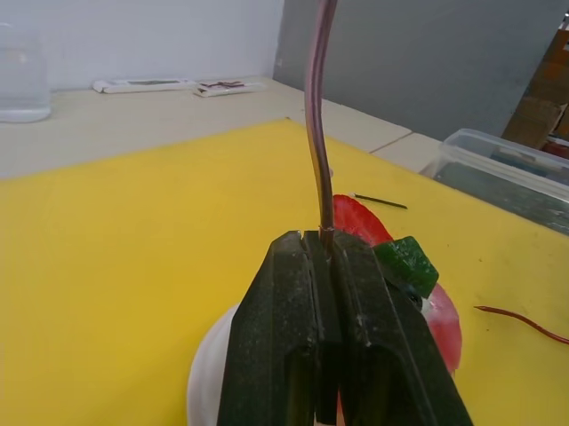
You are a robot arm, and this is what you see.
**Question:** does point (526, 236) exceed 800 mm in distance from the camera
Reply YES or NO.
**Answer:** NO.

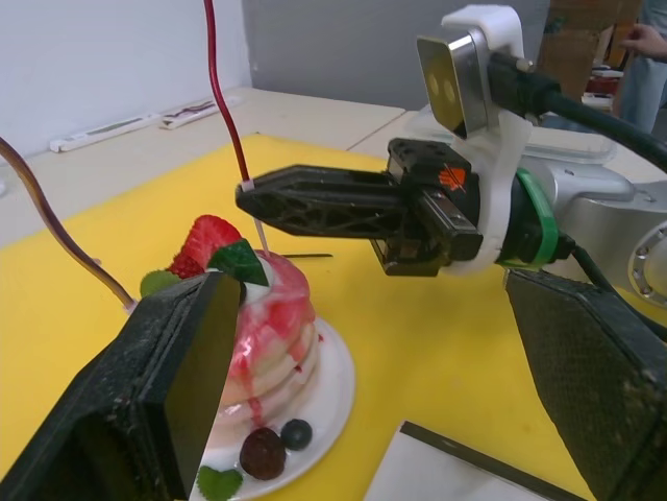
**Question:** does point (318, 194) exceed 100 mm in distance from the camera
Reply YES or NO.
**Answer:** YES.

